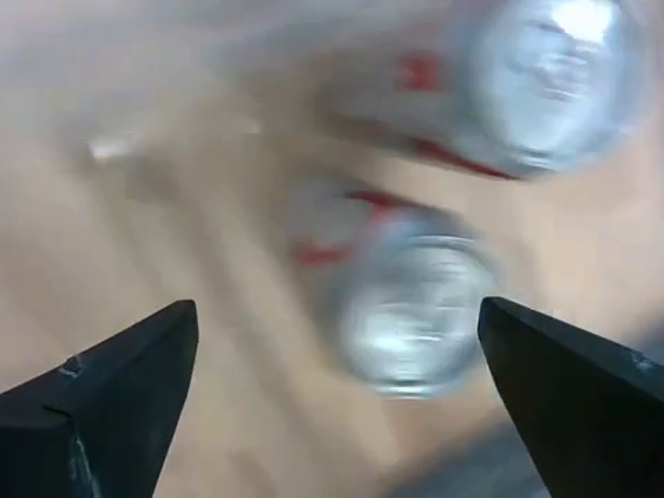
how far is it point (573, 418) to point (620, 331)
(in centimetres) Leave out the unit.
30.3
how far is it point (372, 123) to point (520, 237)
(in centimetres) Leave out the unit.
12.2
how far is it point (372, 476) to point (255, 197)
(in centimetres) Leave out the unit.
20.9
I want to know how far point (520, 237) is from the camera. (in centimetres) Leave out the unit.
28.9
Depth estimate for point (372, 476), please. (in centimetres) Leave out the unit.
31.1
